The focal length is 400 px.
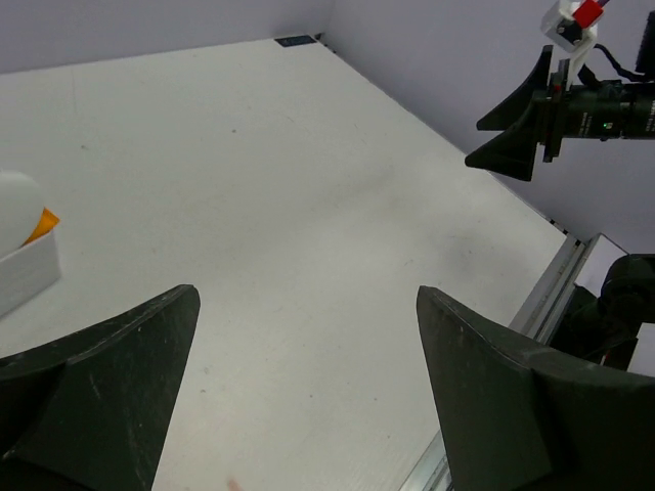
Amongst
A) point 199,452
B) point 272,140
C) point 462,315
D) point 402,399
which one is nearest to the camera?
point 462,315

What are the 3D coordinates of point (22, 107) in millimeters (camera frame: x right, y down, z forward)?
(-380, -181, 507)

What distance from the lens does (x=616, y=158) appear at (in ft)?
2.273

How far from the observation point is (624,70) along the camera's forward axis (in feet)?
1.411

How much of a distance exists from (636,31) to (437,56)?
322 mm

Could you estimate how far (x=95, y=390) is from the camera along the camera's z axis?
0.085 m

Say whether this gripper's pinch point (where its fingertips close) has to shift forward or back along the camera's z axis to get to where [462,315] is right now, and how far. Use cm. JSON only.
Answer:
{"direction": "back", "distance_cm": 4.0}

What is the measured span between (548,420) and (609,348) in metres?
0.592

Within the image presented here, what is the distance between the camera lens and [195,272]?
1.457 ft

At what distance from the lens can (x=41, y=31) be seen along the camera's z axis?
1.749ft

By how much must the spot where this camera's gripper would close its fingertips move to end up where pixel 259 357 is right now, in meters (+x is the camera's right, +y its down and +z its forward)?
(-0.056, 0.093, 0.259)

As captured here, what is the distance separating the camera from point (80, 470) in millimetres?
81

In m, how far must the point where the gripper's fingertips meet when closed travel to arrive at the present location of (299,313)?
0.312

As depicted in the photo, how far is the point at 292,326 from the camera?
442 millimetres

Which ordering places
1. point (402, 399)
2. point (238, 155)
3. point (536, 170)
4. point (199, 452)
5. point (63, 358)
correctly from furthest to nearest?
point (536, 170)
point (238, 155)
point (402, 399)
point (199, 452)
point (63, 358)

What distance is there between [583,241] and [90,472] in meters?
0.905

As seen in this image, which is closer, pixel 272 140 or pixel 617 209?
pixel 272 140

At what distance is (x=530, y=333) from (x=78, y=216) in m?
0.588

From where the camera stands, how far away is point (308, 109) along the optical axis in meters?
0.713

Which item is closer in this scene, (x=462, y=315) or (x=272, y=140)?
(x=462, y=315)

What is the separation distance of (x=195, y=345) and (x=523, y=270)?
506mm

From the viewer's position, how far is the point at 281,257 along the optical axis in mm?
495

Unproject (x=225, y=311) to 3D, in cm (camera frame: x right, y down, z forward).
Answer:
(-10.0, 6.6, 42.7)

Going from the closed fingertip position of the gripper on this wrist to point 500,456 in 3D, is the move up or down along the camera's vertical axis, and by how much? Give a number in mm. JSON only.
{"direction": "down", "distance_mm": 25}

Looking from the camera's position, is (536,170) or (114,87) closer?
(114,87)

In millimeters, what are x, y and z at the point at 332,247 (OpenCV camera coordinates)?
(16, -3, 532)

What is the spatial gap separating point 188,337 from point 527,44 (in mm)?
801
